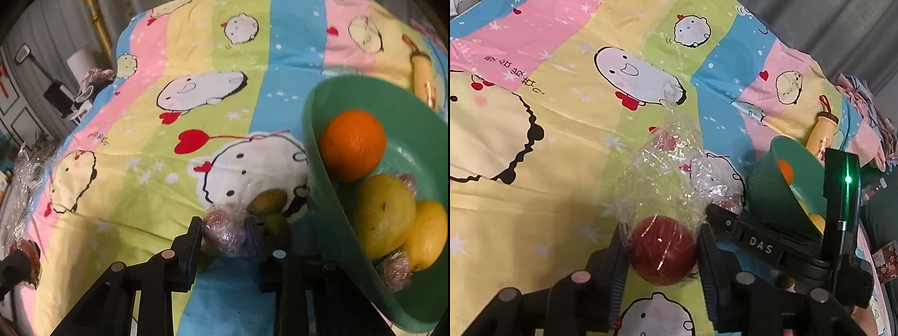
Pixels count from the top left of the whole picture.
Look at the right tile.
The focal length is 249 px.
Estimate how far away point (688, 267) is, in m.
0.101
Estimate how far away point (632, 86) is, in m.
0.351
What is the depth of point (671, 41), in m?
0.462
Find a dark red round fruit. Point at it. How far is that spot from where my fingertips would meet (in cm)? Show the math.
Where the fingertips would meet: at (666, 232), depth: about 13.1 cm
Dark red round fruit: at (662, 254), depth: about 9.7 cm
Forward = object depth - fingertip depth = 9.7 - 13.1 = -3.4 cm
Right of the fingertips: about -0.2 cm
Down from the fingertips: about 0.0 cm
Distance = sqrt(forward^2 + right^2 + down^2) = sqrt((-3.4)^2 + (-0.2)^2 + 0.0^2) = 3.4 cm
